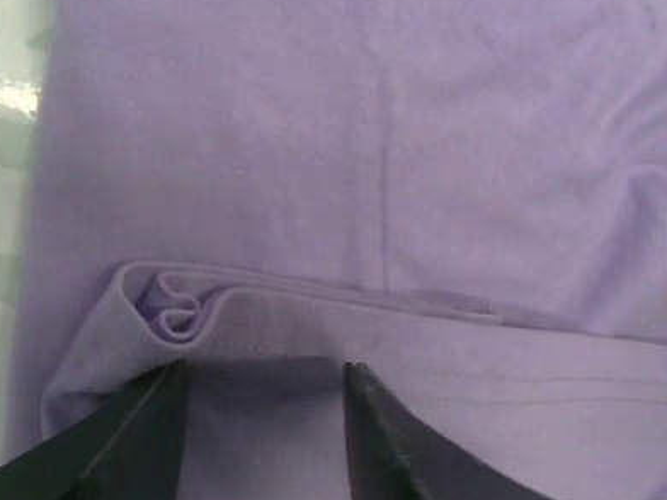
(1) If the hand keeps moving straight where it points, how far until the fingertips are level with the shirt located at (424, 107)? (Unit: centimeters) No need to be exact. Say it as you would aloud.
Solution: six centimetres
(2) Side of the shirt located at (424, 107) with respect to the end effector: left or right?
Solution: right
